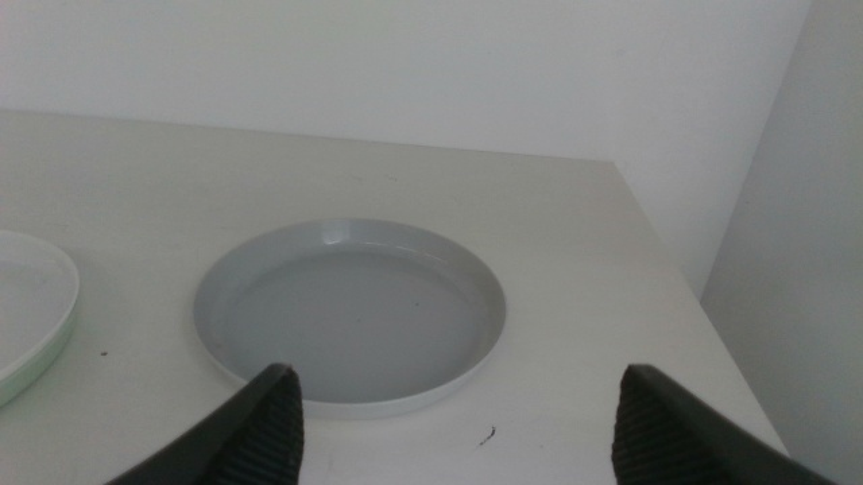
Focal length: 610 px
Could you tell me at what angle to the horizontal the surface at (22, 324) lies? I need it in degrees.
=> 0°
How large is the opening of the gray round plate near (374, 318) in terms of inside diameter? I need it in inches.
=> 7.1 in
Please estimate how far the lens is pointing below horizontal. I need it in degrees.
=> 31°
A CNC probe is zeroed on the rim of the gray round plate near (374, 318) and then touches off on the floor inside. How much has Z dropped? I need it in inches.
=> 0.7 in
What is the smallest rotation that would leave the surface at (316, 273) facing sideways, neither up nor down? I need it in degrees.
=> 90°
